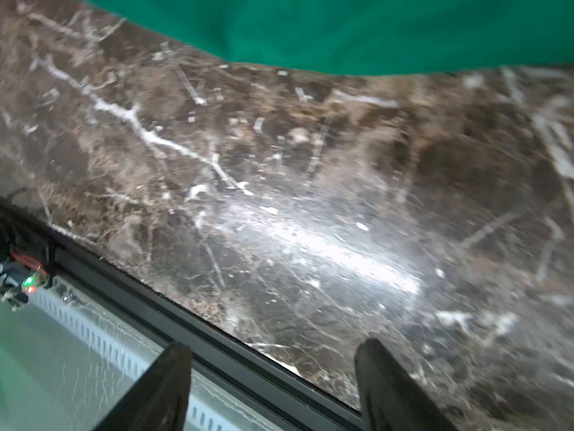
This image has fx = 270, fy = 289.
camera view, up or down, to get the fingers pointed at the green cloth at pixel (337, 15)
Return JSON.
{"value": "up"}
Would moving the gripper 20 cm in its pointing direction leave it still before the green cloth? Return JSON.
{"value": false}
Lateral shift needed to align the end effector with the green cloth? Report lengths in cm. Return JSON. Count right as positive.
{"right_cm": 4.0}
